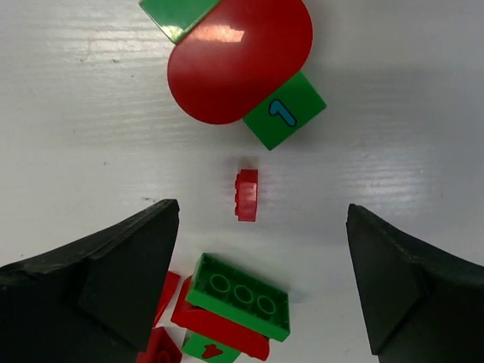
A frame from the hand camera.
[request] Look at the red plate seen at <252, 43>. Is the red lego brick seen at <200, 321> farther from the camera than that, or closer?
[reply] Farther
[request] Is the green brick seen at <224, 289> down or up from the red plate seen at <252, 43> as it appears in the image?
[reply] Down
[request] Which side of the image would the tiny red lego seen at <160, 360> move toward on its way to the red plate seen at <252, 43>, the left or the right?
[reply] Right
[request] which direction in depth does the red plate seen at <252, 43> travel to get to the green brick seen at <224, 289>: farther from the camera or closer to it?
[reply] Farther
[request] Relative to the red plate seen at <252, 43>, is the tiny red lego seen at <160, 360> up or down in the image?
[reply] Down
